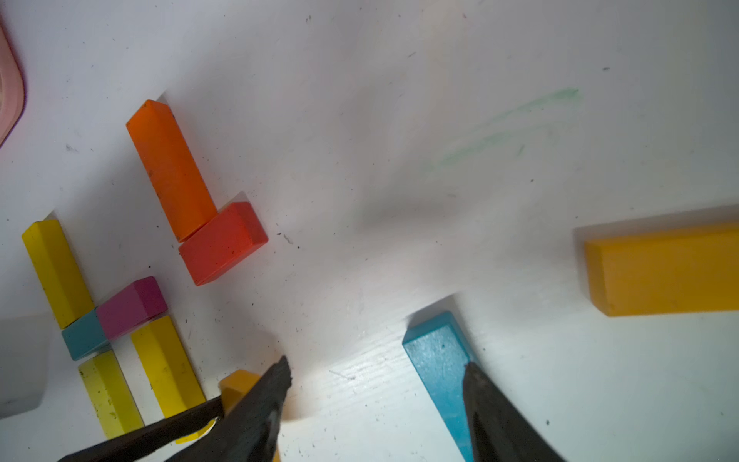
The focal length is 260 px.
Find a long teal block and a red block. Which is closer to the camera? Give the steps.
Long teal block: at (86, 340), depth ≈ 22.7 cm
Red block: at (232, 235), depth ≈ 16.6 cm
Comparison: 16.6 < 22.7
Closer to the camera: red block
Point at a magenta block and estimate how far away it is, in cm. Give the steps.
Pixel: (137, 303)
Endpoints: (120, 291), (140, 324)
Apparent size = √((140 - 120)² + (324 - 291)²) = 39 px
Physical size ≈ 3.0 cm
Depth = focal length × physical size / apparent size = 260 × 3.0 / 39 = 20.0 cm
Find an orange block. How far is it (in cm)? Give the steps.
Pixel: (188, 206)
Endpoints: (142, 105), (198, 228)
Apparent size = √((198 - 142)² + (228 - 105)²) = 135 px
Physical size ≈ 8.9 cm
Depth = focal length × physical size / apparent size = 260 × 8.9 / 135 = 17.1 cm
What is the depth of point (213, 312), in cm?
20.0
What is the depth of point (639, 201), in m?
0.116
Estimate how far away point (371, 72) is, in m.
0.145
